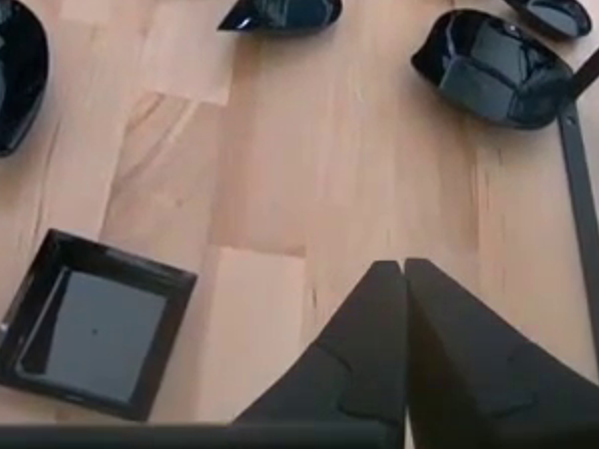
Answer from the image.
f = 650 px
What width must the gripper clear to close on the square mini plate @ (81, 345)? In inches, please. Answer in JSON.
Answer:
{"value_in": 2.4}
Which of these two is further from the camera: the square mini plate @ (81, 345), the glossy black mini plate @ (543, 5)? Answer in JSON.
Answer:
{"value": "glossy black mini plate"}
